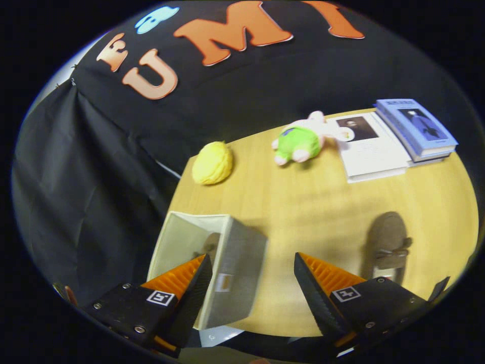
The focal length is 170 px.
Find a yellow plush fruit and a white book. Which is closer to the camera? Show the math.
Yellow plush fruit: at (214, 161), depth ≈ 54.5 cm
White book: at (376, 158), depth ≈ 33.0 cm
Compare the depths: 33.0 < 54.5
Answer: white book
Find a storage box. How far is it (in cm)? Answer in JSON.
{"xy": [194, 234], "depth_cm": 41.4}
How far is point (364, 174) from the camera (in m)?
0.33
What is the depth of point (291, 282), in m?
0.30
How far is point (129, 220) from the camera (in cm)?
82.5
